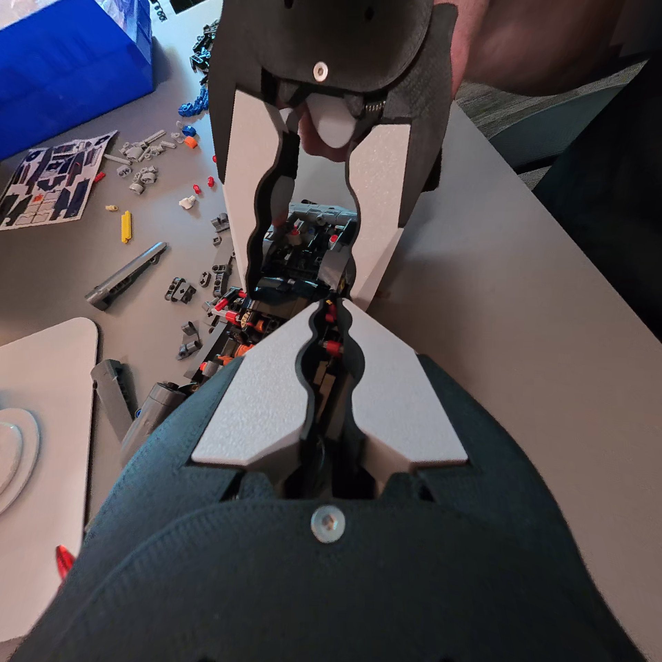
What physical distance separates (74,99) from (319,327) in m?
0.531

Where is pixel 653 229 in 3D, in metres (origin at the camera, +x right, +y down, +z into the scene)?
(0.196, -0.061, 0.169)

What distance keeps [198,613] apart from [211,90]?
0.174 meters

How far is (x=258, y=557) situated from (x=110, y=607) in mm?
21

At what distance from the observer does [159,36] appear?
1.509 ft

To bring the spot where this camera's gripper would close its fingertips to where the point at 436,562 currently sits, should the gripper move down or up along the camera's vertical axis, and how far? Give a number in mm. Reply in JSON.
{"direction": "down", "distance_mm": 53}

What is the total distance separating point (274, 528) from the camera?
49mm

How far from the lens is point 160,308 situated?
0.824ft

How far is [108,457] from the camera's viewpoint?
208mm

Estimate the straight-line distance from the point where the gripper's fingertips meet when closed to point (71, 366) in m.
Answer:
0.250

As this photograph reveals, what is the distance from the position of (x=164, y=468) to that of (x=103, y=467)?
0.208 m

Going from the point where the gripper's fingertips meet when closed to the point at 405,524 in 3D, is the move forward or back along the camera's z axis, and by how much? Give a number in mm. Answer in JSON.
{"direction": "back", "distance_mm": 103}

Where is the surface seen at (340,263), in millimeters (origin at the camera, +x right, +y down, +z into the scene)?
(6, -41, 170)

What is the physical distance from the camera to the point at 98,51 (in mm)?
343

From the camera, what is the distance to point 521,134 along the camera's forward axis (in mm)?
393

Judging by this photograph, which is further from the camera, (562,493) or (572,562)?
(562,493)

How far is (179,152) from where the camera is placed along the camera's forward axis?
0.332 m

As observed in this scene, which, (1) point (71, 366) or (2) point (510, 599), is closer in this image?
(2) point (510, 599)

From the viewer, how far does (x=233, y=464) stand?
0.206 ft

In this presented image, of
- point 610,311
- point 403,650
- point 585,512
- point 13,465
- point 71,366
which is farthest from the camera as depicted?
point 71,366

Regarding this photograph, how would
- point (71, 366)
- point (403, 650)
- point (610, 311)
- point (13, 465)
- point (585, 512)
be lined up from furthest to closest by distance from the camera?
point (71, 366) > point (13, 465) > point (610, 311) > point (585, 512) > point (403, 650)

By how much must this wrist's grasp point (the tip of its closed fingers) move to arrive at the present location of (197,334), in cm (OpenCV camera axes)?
(-11.0, 1.9, 7.8)

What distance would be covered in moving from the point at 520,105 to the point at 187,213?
1664 millimetres

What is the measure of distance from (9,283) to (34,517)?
261 millimetres

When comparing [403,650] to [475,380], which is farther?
[475,380]

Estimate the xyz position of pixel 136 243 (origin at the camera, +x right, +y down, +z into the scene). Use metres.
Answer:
(-0.203, -0.091, 0.290)

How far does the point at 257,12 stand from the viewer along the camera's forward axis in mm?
105
